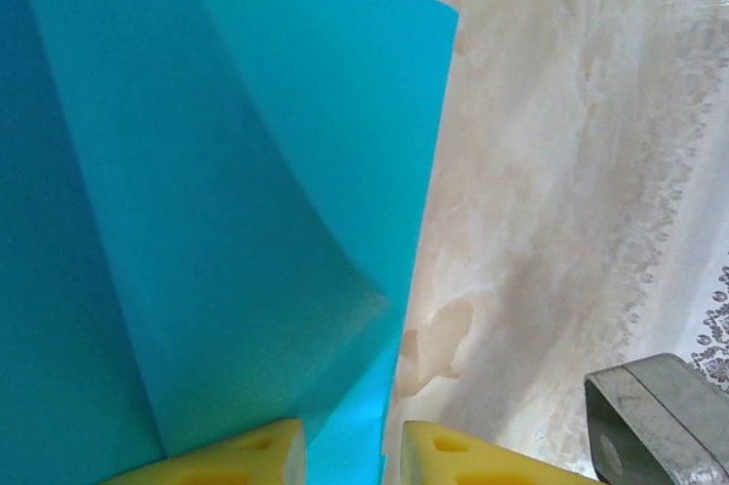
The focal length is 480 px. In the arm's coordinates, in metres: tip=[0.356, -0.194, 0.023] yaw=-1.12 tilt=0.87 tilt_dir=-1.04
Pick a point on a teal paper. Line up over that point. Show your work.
Teal paper: at (251, 114)
Going straight down, the gripper lands at: (331, 431)
Gap right in the image ~ -0.012 m
Gap up in the image ~ 0.062 m
Image right, in the arm's axes = (cos(yaw), sin(yaw)) = (cos(-1.12), sin(-1.12)) = (0.436, -0.900)
Image up, in the arm's axes = (-sin(yaw), cos(yaw)) = (0.900, 0.436)
Move = gap right * image right + gap up * image up = -0.012 * (0.436, -0.900) + 0.062 * (0.900, 0.436) = (0.051, 0.038) m
Target = tip + move = (0.356, -0.194) + (0.051, 0.038) = (0.407, -0.156) m
Distance to move = sqrt(0.051**2 + 0.038**2) = 0.064 m
Lined up already (within 0.02 m)? 0.064 >= 0.02, so no
